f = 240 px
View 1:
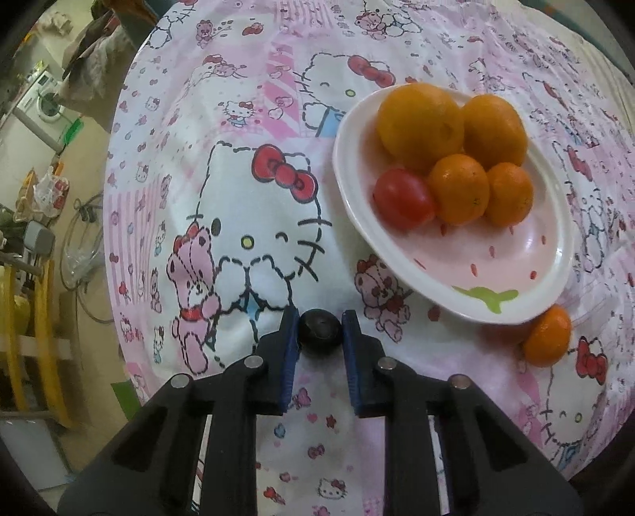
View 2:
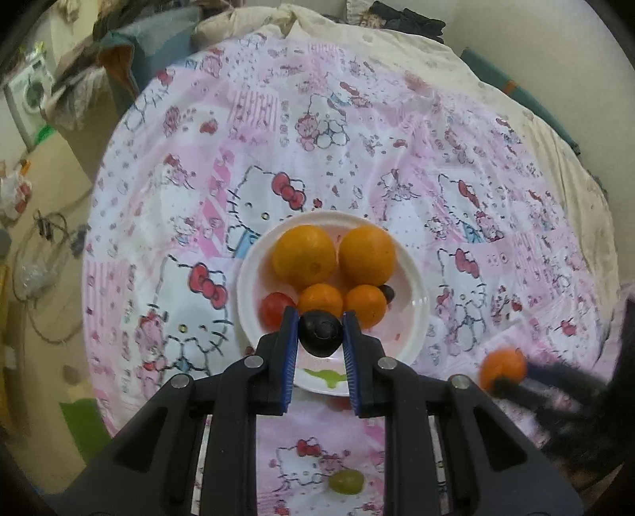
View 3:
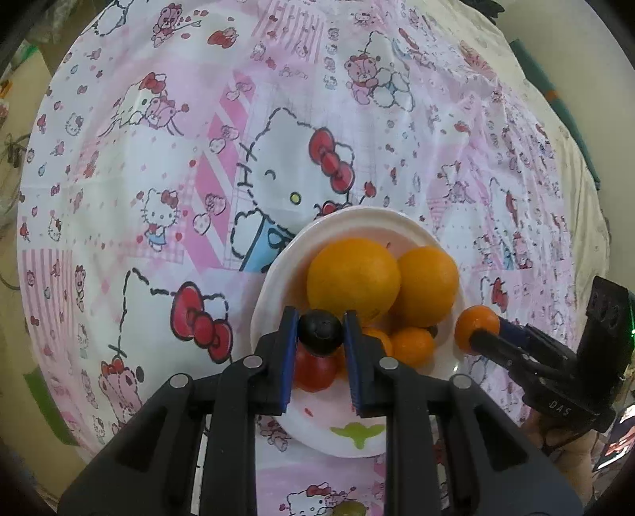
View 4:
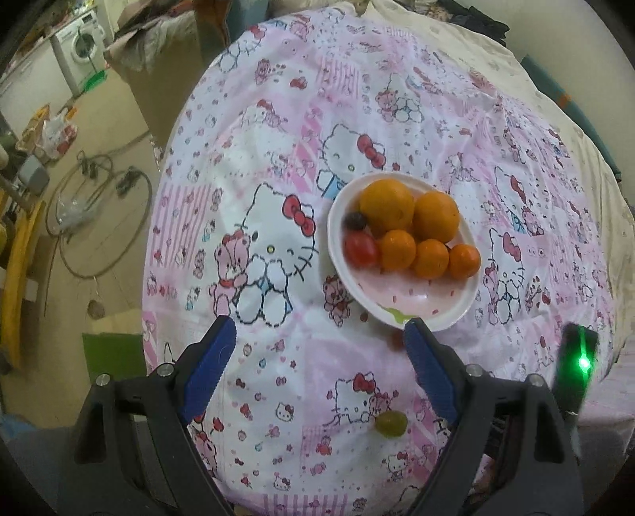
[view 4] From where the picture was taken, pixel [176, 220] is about 25.4 centimeters away.
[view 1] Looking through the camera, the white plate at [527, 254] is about 13.1 centimeters away.
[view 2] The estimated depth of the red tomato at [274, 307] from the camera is 21.1 centimeters.
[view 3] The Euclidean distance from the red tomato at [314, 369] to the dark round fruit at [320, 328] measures 5.0 centimeters.
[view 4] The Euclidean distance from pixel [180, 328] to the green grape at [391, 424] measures 22.0 centimeters.
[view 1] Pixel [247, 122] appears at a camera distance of 14.6 centimeters.
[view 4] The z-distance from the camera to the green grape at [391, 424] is 18.1 centimeters.
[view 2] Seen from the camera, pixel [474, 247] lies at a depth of 31.7 centimeters.
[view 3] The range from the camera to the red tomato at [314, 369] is 13.9 centimeters.
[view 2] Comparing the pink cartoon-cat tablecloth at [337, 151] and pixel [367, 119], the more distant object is pixel [367, 119].
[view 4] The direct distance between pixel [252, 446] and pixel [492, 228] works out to 40.2 centimeters.
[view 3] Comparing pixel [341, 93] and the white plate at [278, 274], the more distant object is pixel [341, 93].
